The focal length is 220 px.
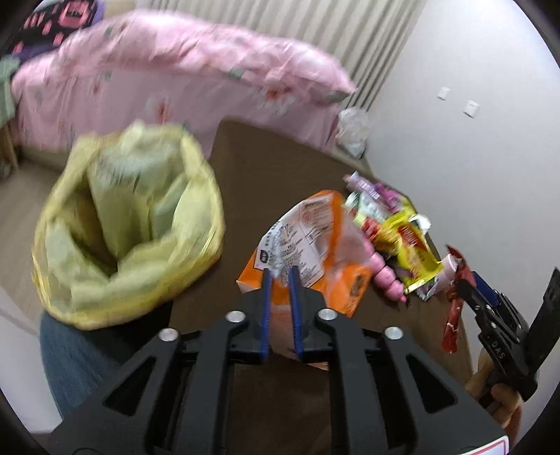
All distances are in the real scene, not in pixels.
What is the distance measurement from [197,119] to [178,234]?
0.471 meters

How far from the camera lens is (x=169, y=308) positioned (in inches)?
6.17

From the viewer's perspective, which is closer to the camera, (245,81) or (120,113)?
(245,81)

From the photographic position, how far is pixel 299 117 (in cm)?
49.1

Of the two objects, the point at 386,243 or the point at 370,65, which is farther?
the point at 370,65

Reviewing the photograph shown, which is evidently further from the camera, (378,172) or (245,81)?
(378,172)

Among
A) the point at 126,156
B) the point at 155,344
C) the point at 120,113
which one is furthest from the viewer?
the point at 120,113

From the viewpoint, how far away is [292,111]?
1.581ft

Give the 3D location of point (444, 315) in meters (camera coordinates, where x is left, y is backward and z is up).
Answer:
(-0.320, -0.291, -0.176)

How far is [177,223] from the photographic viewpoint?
0.545 feet

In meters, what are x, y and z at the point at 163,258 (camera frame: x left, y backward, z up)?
(0.090, -0.153, -0.028)

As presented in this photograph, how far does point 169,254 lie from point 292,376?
5.69 inches

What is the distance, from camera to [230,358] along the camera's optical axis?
0.062m

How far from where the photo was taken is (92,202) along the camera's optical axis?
0.211 m

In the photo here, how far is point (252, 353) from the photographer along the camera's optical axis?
0.064m

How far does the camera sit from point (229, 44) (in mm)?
419

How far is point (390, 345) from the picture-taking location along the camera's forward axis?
58 millimetres

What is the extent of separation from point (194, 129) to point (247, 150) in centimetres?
29.4

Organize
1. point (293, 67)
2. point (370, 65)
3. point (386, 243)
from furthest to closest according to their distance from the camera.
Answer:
point (370, 65)
point (293, 67)
point (386, 243)

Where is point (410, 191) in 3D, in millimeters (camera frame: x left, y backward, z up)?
(-824, -1142, 196)

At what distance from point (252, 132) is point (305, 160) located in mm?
119

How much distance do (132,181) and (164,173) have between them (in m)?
0.043

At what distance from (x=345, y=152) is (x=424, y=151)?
0.847m
